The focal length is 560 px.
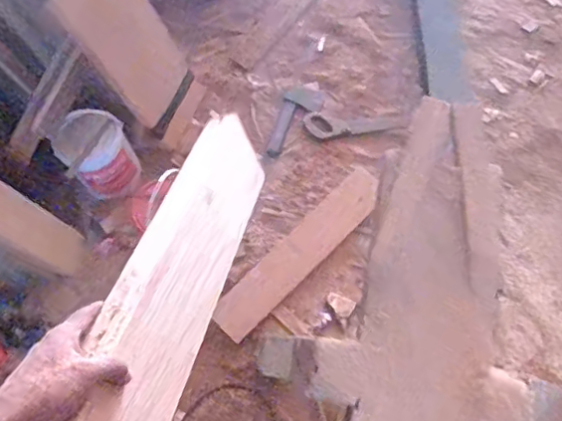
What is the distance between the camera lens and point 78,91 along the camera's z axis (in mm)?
1425

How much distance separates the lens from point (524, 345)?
1.284 m

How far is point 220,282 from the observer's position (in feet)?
2.216

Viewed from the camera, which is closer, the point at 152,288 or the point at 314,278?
the point at 152,288

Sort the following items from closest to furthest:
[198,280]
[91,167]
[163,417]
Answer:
[163,417]
[198,280]
[91,167]

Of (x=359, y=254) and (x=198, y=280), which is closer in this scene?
(x=198, y=280)

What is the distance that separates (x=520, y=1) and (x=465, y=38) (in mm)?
221

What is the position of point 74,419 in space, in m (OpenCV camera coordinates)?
(-0.162, 0.164, 0.427)

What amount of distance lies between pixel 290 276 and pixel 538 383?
0.603 meters

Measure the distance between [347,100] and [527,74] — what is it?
551 millimetres

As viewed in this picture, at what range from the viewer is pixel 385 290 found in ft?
4.563

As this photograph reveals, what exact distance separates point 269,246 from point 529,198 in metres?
0.724

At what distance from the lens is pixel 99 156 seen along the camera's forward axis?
1507 millimetres

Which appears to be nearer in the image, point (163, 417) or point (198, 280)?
point (163, 417)

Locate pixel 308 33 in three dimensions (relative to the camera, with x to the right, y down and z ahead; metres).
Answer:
(0.086, -0.551, 1.789)

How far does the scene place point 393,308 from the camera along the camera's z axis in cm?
136.1

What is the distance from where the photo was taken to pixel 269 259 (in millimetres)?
1409

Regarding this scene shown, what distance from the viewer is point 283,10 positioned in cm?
183.3

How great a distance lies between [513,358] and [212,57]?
4.038 ft

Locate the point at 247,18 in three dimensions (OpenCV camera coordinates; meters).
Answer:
(-0.109, -0.608, 1.820)

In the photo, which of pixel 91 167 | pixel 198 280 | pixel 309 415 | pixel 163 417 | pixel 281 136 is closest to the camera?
pixel 163 417

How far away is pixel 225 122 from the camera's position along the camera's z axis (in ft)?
2.633

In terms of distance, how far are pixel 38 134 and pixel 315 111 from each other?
0.754 m
